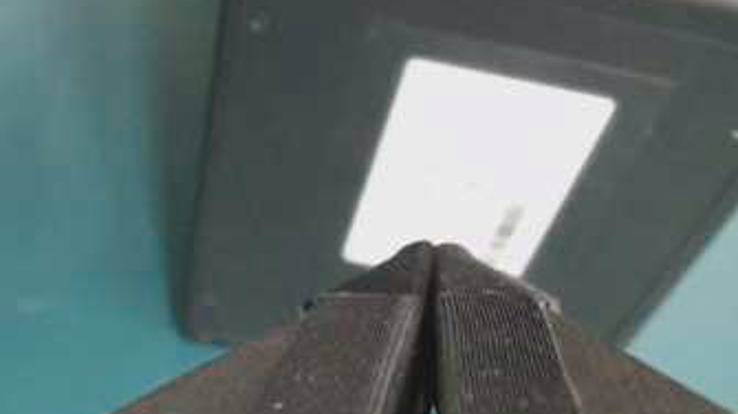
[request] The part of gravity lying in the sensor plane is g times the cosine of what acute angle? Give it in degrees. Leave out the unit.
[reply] 60
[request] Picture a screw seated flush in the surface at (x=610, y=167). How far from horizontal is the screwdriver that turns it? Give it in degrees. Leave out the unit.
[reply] 3
